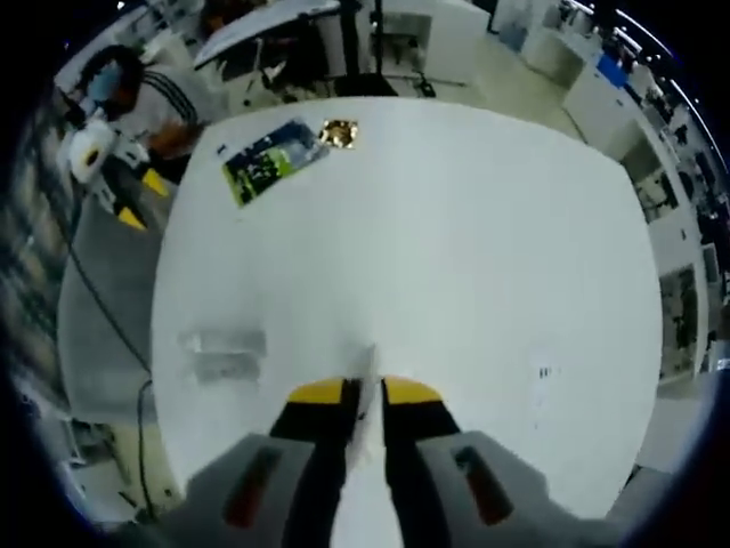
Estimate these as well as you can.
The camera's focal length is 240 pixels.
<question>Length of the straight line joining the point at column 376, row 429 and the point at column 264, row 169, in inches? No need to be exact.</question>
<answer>15 in</answer>
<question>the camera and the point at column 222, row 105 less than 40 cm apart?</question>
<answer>no</answer>
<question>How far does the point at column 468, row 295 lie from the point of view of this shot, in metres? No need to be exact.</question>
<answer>0.27 m</answer>
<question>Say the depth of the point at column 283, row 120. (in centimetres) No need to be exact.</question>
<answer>35 cm</answer>
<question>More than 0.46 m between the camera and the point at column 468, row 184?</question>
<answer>no</answer>
